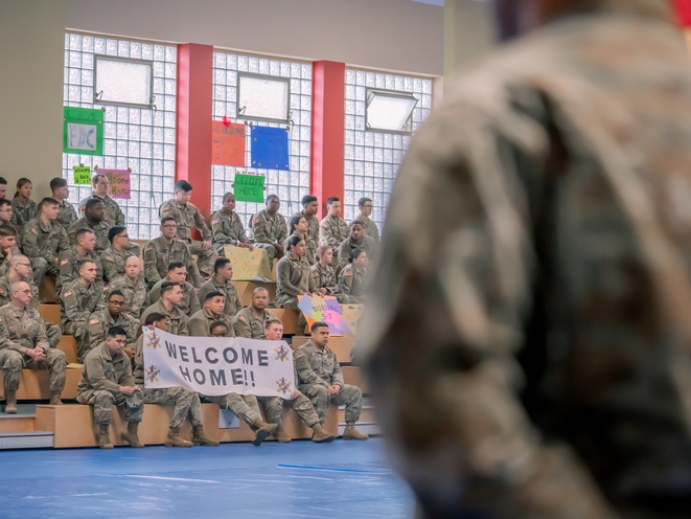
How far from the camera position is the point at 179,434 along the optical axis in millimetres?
14671

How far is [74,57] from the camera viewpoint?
19405 mm

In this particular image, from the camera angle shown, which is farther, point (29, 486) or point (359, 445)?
point (359, 445)

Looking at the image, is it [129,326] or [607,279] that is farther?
[129,326]

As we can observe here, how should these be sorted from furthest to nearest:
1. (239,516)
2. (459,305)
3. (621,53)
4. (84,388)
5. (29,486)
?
(84,388), (29,486), (239,516), (621,53), (459,305)

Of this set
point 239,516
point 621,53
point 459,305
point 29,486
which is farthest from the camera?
point 29,486

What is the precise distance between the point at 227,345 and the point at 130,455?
2471 millimetres

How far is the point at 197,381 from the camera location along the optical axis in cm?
1483

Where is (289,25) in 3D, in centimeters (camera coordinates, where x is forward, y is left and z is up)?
(2103, 95, 392)

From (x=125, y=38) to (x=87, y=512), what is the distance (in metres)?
12.6

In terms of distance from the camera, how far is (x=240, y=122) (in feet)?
68.2

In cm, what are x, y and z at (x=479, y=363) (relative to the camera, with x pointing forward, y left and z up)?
(107, -12, -9)

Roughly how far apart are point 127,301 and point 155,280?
4.51ft

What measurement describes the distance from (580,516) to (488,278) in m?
0.22

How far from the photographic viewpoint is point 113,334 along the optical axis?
1439cm

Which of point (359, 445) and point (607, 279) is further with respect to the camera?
point (359, 445)

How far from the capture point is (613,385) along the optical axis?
1133 millimetres

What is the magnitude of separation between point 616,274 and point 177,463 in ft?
37.6

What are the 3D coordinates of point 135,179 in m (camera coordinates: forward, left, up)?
(19.78, 3.34, 1.27)

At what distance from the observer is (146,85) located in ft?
65.6

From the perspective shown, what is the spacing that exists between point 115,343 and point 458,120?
44.3 feet

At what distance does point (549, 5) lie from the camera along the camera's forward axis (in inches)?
51.8

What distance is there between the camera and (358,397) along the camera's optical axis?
16237 millimetres
